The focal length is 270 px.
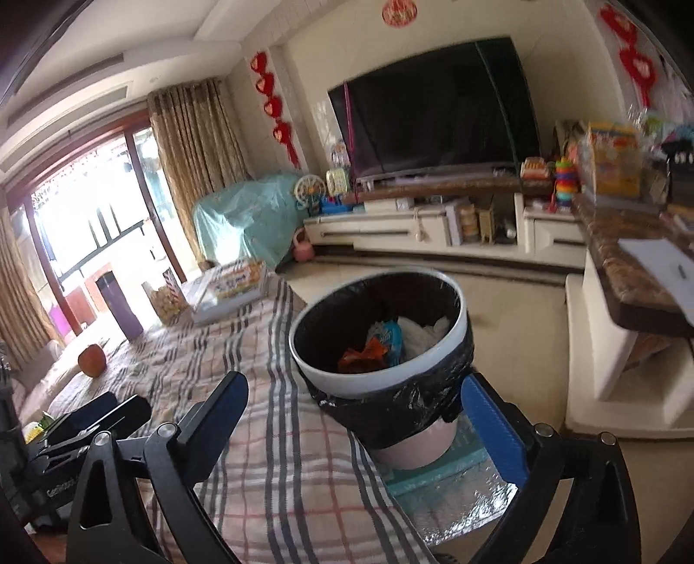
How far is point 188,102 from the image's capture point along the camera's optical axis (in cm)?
181.3

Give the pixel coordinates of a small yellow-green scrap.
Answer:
[37,427]

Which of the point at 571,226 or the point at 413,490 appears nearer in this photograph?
the point at 413,490

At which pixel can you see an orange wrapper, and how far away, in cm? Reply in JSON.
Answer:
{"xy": [364, 356], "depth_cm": 31.2}

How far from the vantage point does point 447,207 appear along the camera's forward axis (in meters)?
1.261

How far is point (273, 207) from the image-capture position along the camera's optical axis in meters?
1.934

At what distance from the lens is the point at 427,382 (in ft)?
0.692

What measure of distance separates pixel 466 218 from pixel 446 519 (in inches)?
50.54

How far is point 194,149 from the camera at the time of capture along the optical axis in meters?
2.062

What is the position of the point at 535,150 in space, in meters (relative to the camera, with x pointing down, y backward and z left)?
(-0.696, -0.899, -0.866)

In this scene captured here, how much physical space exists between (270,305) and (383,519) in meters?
0.357

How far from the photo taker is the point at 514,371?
70.7 centimetres

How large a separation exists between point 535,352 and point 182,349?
3.191 feet

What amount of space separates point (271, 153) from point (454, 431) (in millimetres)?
2744

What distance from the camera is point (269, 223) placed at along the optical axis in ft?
6.166

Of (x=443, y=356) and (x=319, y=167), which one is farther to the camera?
(x=319, y=167)

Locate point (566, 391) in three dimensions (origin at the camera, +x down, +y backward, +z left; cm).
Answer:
(27.3, -55.9, -62.3)

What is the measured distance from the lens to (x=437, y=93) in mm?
1033

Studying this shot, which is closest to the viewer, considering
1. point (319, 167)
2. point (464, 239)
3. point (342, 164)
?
point (464, 239)
